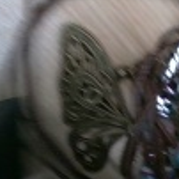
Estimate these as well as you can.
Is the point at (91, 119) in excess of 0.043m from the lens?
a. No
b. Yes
b. Yes
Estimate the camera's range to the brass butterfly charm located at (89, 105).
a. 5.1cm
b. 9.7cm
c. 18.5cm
b. 9.7cm
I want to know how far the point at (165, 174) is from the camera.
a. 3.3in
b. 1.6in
a. 3.3in
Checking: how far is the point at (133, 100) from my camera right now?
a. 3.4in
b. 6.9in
a. 3.4in
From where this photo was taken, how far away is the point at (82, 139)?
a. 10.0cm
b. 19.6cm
a. 10.0cm
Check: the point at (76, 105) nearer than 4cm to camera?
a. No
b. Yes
a. No
